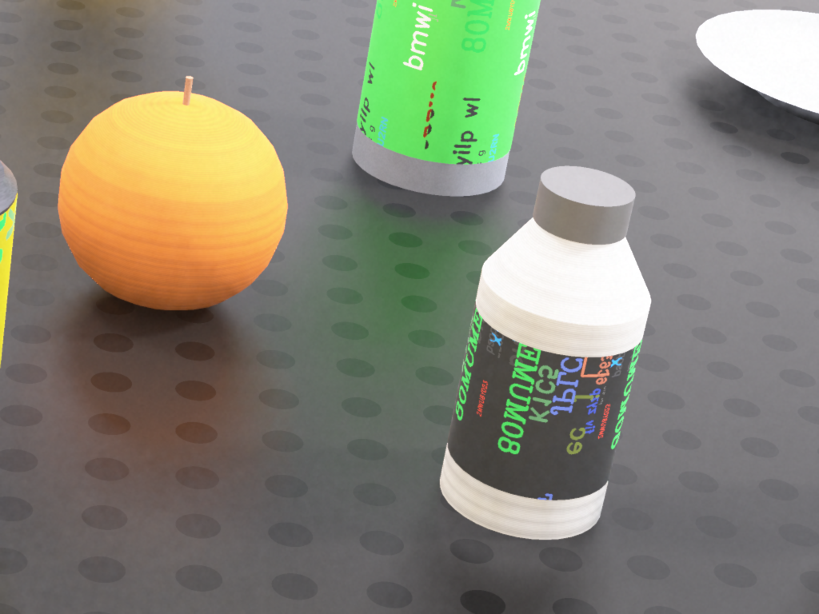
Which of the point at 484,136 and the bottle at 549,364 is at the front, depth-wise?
The bottle at 549,364
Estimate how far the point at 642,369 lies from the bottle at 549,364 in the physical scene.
15.7 cm
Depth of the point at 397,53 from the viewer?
95.1 cm
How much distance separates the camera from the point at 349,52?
111.1 cm
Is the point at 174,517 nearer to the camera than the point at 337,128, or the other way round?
The point at 174,517
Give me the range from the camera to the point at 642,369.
85.3 cm
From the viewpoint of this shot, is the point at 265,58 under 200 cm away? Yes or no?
Yes
